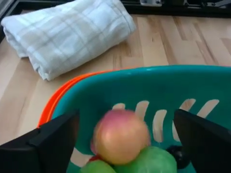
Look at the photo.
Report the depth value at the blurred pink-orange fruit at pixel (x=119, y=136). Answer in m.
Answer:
approximately 0.137m
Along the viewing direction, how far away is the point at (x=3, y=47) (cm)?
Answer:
approximately 29.7cm
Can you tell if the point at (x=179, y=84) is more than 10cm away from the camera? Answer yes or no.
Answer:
yes
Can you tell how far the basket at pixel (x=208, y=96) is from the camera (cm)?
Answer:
approximately 16.7cm
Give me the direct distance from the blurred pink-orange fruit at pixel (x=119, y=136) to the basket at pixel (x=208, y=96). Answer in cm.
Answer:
approximately 10.6cm
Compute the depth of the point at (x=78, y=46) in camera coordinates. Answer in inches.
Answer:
approximately 9.7in
